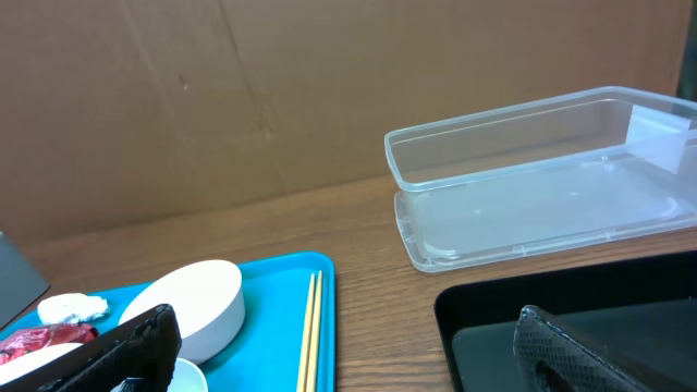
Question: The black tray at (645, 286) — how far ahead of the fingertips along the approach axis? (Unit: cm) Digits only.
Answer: 15.6

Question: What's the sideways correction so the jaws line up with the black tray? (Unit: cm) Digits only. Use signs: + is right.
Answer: +24.1

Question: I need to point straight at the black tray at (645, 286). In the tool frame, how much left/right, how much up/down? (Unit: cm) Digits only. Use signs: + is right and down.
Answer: +24.1, +11.4

